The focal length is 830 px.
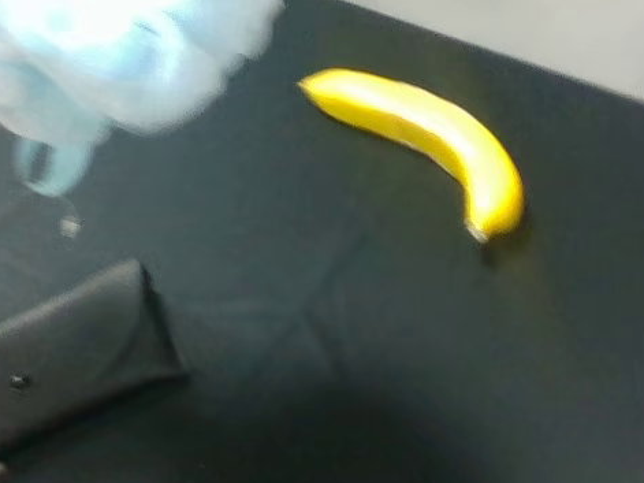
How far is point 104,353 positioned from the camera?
44.0 cm

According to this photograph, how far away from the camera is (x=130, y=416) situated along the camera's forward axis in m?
0.420

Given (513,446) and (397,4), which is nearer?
(513,446)

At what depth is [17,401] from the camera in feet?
1.381

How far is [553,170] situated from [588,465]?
8.02 inches

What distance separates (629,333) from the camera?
1.504 feet

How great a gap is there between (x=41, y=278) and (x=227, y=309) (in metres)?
0.109

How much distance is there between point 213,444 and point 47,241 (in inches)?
6.68

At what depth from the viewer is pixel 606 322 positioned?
0.463 m

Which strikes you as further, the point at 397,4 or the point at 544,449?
the point at 397,4

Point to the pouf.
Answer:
[69,26]

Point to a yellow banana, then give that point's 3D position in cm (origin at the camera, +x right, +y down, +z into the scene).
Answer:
(425, 127), at (6.2, -6.8, 50.1)

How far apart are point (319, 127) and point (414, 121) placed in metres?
0.080

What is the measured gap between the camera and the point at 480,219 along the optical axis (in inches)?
18.42

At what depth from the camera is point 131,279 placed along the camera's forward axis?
47.1 cm

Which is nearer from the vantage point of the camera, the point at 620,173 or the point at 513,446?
the point at 513,446

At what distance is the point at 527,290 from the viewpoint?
476mm

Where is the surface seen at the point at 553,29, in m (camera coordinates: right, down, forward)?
(0.158, -0.145, 0.581)

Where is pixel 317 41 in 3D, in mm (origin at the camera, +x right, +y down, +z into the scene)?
(-3, -146, 619)
